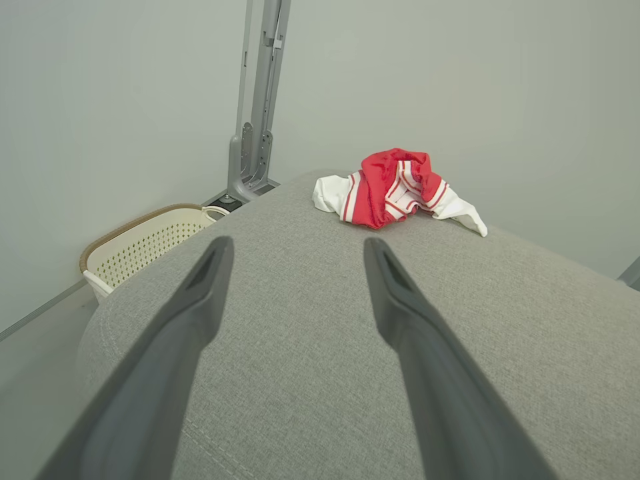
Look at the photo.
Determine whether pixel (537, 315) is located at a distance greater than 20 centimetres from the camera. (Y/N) Y
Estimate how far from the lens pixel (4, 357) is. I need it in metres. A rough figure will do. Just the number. 0.42
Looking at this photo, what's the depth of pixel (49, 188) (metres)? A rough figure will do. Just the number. 0.41
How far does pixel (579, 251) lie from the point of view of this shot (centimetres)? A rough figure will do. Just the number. 73
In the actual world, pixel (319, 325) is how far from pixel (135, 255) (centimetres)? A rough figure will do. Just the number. 46
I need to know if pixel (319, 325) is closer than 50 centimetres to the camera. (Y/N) Y
